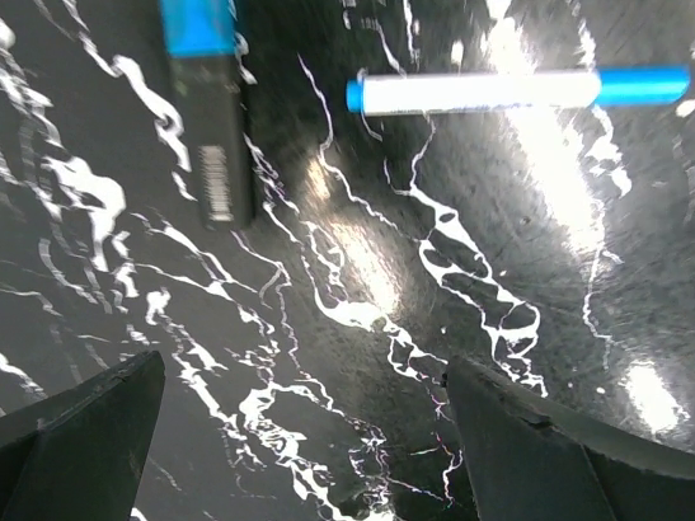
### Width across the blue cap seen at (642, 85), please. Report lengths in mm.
13

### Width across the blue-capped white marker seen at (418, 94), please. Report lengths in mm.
12

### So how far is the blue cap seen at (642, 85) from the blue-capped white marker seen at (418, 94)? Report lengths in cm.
8.1

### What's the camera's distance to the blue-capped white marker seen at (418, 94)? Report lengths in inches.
7.7

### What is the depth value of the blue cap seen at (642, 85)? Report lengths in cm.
18.0

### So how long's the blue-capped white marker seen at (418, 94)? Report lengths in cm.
12.4

